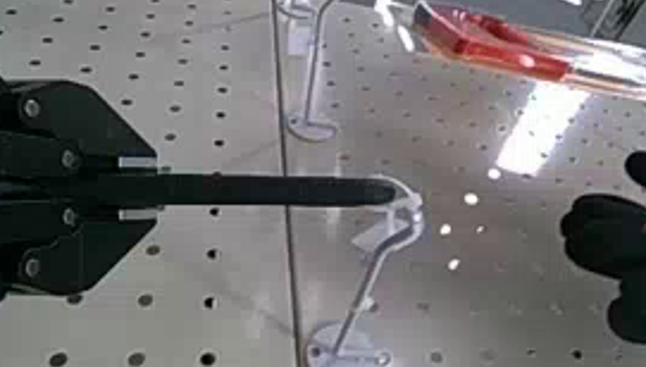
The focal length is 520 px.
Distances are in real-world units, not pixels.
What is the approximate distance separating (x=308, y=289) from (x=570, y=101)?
0.374m

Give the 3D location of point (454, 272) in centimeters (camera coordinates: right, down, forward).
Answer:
(7.7, 5.3, 29.8)

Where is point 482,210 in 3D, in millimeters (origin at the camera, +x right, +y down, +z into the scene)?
(109, 19, 345)

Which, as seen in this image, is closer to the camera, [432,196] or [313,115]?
[432,196]

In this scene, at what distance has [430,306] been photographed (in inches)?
10.87

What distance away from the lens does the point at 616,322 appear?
7.46 inches

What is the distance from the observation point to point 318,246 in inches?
11.35

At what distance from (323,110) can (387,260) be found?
0.453 ft

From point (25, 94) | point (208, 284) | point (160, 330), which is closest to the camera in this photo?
point (25, 94)

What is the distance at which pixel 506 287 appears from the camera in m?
0.300

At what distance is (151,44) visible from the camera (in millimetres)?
391

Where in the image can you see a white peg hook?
[389, 222]

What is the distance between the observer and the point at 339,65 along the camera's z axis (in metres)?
0.436

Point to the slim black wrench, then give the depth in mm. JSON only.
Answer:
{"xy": [265, 189], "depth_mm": 140}

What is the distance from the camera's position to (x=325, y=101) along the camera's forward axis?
393 mm

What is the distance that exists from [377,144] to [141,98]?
6.29 inches

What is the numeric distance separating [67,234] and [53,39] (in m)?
0.300

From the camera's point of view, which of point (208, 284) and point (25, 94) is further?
point (208, 284)

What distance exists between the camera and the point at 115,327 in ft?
0.751
